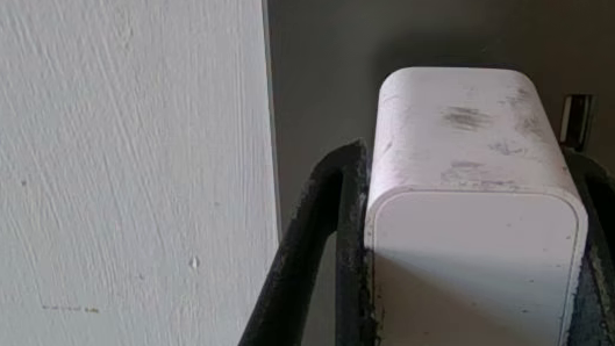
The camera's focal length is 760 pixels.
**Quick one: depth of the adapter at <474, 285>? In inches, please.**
4.0 inches

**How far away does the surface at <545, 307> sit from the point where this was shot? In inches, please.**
4.0 inches

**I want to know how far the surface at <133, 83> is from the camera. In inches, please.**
6.1 inches

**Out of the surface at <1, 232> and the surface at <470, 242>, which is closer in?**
the surface at <470, 242>

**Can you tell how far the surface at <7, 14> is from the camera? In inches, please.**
5.9 inches

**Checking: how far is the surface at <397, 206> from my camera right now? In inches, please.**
3.8 inches

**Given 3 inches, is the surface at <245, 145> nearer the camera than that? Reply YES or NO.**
NO

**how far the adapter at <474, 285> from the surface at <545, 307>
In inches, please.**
0.4 inches

